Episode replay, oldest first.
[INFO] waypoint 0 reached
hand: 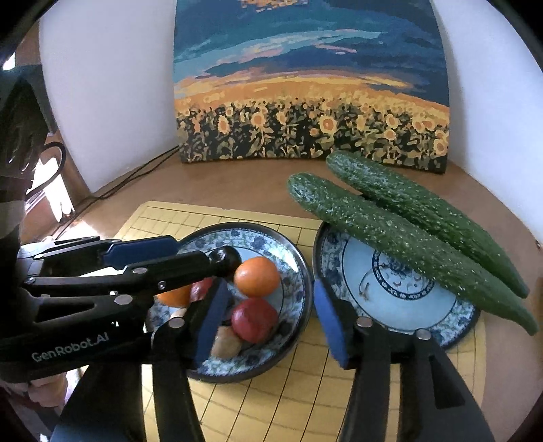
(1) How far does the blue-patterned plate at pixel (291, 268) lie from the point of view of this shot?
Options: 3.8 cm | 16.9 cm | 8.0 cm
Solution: 16.9 cm
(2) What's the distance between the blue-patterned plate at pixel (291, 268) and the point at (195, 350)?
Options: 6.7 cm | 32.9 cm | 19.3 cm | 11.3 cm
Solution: 11.3 cm
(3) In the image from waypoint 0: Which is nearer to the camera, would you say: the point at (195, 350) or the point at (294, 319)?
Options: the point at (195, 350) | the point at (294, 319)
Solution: the point at (195, 350)
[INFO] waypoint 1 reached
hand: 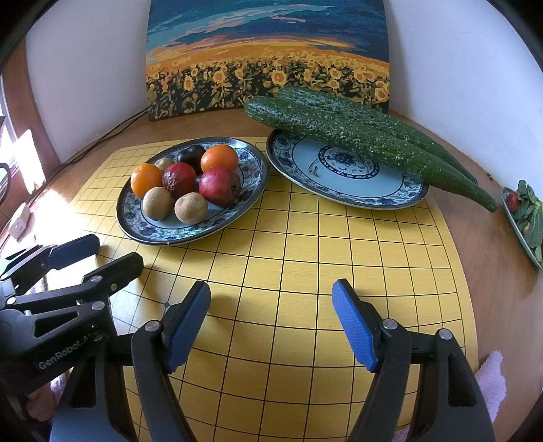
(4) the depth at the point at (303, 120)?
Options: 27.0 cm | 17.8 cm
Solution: 17.8 cm
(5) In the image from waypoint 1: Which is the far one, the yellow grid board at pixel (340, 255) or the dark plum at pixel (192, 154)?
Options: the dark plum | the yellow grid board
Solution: the dark plum
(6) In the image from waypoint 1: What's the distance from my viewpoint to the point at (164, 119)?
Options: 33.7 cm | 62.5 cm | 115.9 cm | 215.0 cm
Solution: 33.7 cm
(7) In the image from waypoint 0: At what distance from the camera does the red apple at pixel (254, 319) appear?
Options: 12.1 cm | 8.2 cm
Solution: 12.1 cm
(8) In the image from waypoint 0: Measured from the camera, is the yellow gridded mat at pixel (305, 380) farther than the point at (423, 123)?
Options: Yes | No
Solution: No
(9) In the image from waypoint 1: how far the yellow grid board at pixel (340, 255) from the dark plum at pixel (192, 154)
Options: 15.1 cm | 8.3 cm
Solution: 15.1 cm
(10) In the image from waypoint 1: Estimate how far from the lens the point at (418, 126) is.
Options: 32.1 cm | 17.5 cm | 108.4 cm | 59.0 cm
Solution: 32.1 cm
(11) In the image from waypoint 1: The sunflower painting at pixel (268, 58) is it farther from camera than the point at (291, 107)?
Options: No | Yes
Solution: Yes
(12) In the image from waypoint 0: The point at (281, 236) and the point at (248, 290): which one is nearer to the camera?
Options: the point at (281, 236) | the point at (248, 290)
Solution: the point at (248, 290)
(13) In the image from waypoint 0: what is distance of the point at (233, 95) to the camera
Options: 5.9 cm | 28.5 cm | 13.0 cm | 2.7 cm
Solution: 28.5 cm
